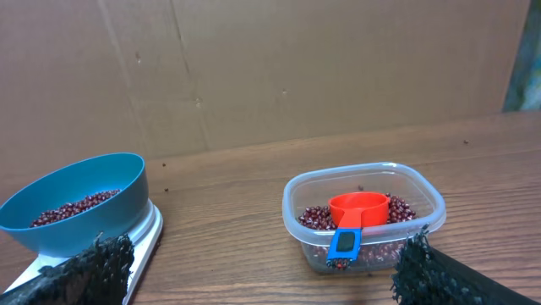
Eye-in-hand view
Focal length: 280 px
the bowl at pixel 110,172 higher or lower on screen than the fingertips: higher
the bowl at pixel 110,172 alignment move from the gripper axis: 9.8 inches to the left, 5.3 inches down
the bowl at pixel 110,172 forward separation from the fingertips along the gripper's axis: 11.8 inches
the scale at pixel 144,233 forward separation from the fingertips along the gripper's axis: 8.2 inches
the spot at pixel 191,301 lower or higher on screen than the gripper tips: lower
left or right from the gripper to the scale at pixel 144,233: left
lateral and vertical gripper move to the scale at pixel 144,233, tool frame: 6.5 inches to the left, 6.9 inches down
